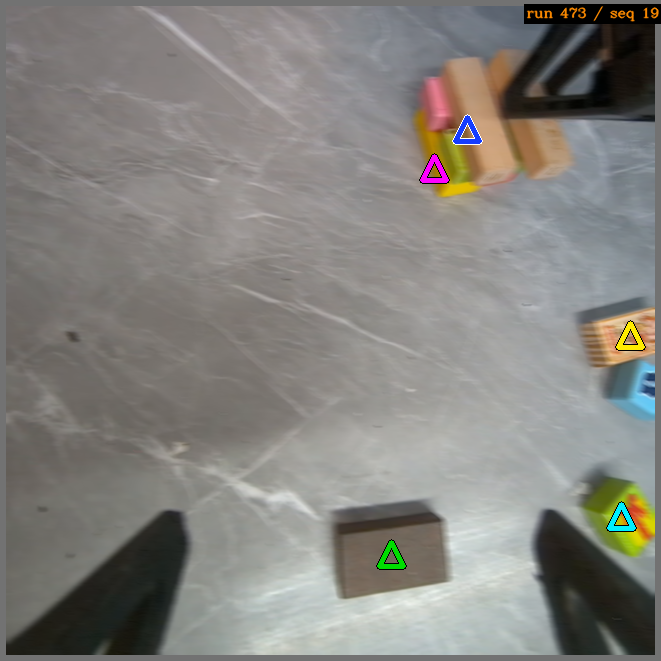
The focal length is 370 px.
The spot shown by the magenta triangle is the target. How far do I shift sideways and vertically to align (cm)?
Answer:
right by 5.5 cm, up by 6.3 cm
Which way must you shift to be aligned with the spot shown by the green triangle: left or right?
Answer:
right
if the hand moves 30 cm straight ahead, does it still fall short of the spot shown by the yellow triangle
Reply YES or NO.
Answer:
NO
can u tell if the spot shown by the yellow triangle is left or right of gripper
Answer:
right
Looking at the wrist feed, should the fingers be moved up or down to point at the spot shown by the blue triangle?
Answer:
up
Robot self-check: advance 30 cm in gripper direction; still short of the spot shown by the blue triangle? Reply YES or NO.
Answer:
NO
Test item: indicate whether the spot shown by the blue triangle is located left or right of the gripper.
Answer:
right
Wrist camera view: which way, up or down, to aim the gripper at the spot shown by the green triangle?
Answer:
down
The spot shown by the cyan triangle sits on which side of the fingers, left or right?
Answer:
right
